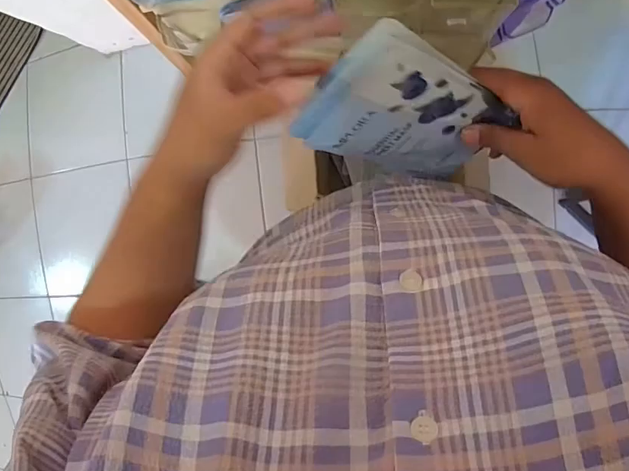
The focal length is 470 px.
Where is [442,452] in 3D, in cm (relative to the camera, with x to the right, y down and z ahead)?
(4.9, 8.7, 16.6)

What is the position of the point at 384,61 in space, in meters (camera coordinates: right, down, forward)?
(0.042, -0.105, 0.267)

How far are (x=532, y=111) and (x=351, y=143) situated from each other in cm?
13.3

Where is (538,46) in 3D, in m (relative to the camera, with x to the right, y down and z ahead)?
(0.474, -0.404, 0.858)

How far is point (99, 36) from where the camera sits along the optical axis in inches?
34.44

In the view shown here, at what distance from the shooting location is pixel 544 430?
0.163 metres

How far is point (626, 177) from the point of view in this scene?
273mm

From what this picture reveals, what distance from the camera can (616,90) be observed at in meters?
0.858

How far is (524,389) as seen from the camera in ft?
0.578

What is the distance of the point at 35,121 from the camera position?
0.993 m

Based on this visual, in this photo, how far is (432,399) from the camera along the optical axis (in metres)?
0.185

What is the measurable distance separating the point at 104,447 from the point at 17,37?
123.6 centimetres

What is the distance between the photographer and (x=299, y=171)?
746 mm

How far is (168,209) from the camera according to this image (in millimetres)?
305
